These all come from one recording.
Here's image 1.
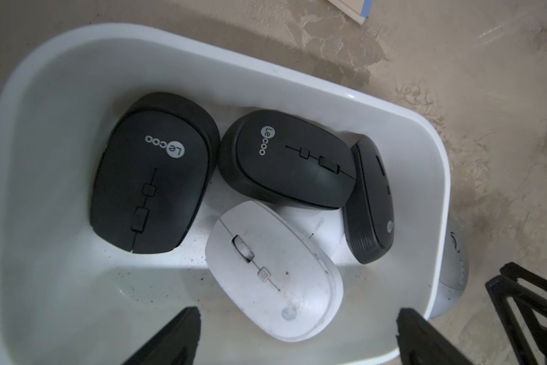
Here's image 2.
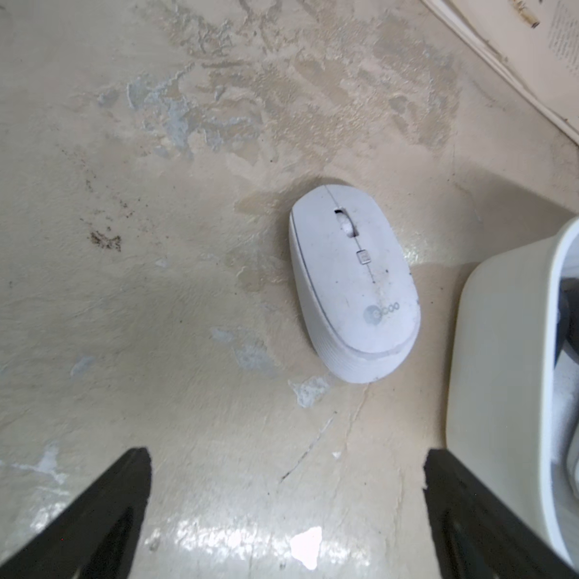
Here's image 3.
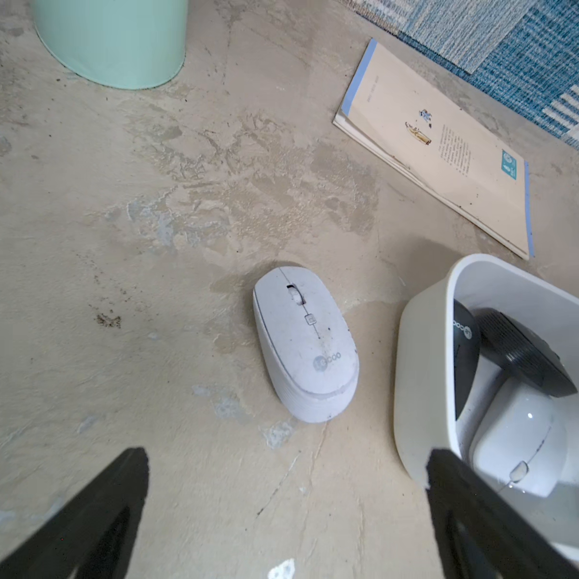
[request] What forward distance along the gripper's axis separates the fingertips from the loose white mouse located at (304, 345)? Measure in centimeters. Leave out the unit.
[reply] 9.8
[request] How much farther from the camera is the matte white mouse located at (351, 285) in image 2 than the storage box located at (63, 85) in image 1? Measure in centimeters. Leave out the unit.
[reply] 6.1
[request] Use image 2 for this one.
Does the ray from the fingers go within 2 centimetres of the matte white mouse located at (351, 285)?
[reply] No.
